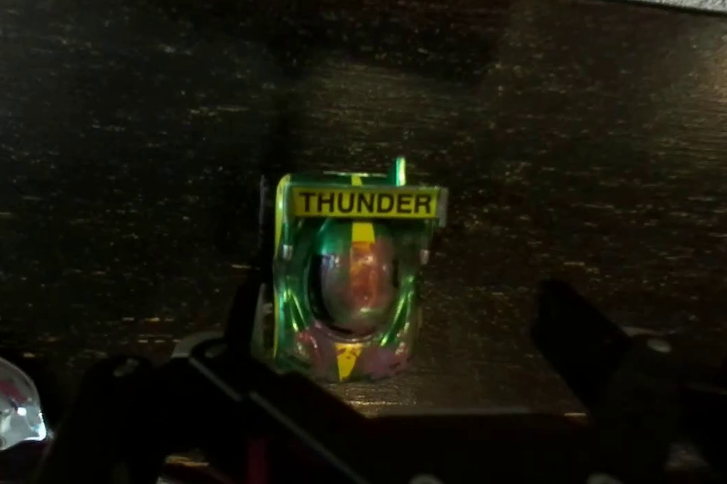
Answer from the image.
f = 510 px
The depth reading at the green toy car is 16.5 cm.
